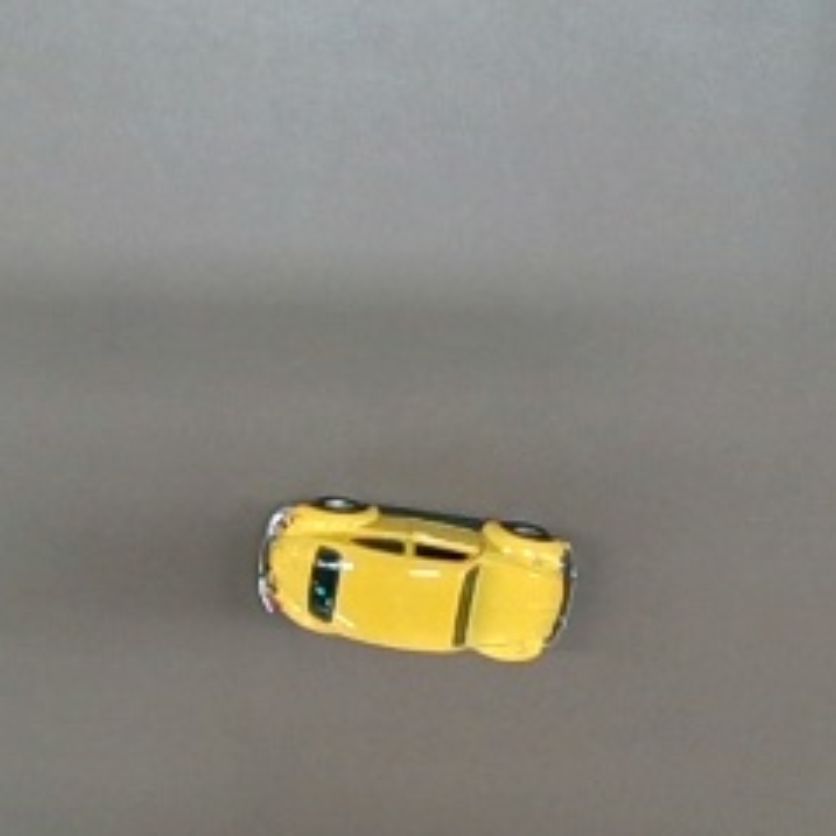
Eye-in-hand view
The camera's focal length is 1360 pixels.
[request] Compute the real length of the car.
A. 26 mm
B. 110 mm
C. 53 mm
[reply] B.
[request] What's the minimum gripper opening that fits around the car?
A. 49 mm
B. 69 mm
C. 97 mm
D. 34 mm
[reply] A.
